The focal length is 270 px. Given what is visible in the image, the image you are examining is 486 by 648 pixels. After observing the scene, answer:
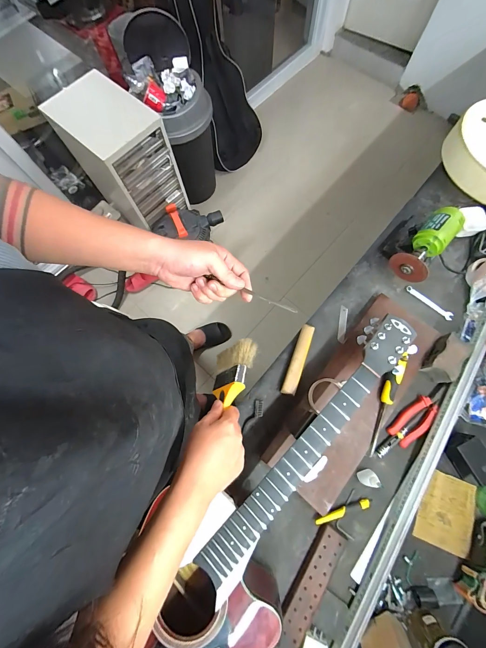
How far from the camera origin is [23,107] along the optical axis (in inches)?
48.19

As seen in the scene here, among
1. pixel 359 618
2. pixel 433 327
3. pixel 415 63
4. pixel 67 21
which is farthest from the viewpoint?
pixel 415 63

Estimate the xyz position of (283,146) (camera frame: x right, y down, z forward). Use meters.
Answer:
(0.290, -1.259, 1.840)

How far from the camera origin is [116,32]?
1.529 m

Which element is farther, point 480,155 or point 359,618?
point 480,155

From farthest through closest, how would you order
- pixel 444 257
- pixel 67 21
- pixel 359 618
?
1. pixel 67 21
2. pixel 444 257
3. pixel 359 618

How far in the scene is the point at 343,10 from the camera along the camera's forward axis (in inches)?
67.77

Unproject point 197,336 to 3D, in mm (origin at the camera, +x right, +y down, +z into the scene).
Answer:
(-236, 60, 1400)

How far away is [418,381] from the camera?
2.119 ft

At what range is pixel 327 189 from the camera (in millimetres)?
1725

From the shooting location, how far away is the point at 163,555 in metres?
0.321

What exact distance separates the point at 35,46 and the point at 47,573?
6.092ft

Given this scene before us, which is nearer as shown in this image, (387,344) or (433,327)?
(387,344)

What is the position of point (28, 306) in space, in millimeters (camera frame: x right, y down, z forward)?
(-165, -14, 207)

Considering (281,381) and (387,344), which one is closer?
(387,344)

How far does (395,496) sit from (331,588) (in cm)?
22.2

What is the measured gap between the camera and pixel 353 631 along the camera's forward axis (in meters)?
0.515

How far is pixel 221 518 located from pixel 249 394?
0.251m

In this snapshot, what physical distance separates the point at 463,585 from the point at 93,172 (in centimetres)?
192.6

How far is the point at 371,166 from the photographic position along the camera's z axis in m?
1.745

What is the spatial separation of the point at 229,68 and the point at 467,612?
7.081 feet

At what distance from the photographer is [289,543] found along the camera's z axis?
0.572 m

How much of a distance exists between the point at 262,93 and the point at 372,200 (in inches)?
43.47
